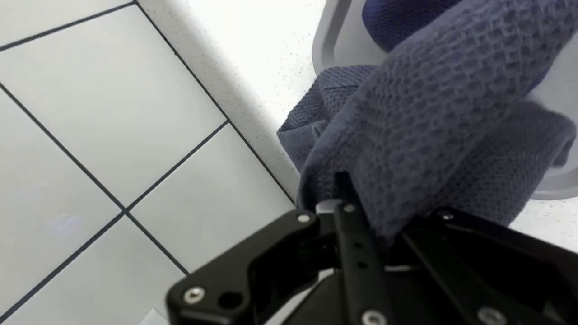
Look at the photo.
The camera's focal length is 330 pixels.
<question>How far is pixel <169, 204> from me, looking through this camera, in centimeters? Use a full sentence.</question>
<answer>Pixel <169, 204> sits 40.8 centimeters from the camera.</answer>
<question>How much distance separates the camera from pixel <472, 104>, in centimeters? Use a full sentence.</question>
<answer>The range from the camera to pixel <472, 104> is 10.7 centimeters.</answer>
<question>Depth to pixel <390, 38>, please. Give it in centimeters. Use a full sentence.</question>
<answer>Looking through the camera, pixel <390, 38> is about 29.3 centimeters away.</answer>
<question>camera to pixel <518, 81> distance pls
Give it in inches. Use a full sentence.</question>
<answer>Measured from the camera, pixel <518, 81> is 4.2 inches away.</answer>
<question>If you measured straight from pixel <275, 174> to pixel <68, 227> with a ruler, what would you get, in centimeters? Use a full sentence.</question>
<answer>Pixel <275, 174> and pixel <68, 227> sit about 28.6 centimeters from each other.</answer>
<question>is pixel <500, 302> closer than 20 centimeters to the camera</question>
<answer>Yes</answer>
